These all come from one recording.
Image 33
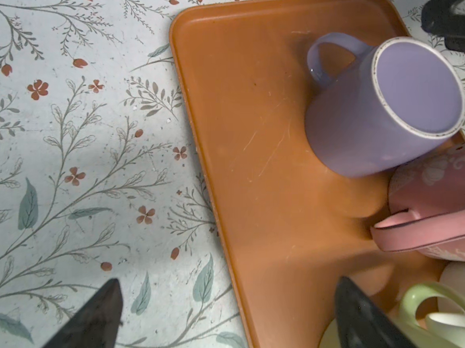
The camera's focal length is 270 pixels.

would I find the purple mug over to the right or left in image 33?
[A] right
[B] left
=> A
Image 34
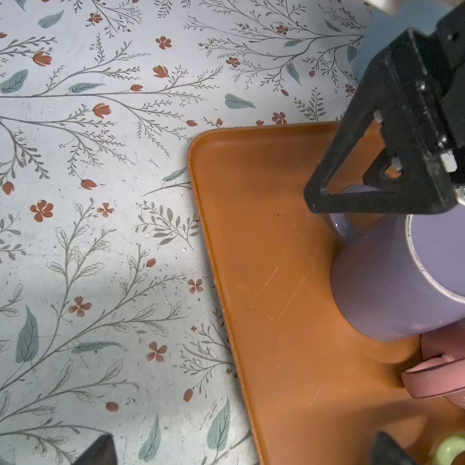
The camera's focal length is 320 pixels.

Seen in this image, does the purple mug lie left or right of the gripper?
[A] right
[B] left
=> A
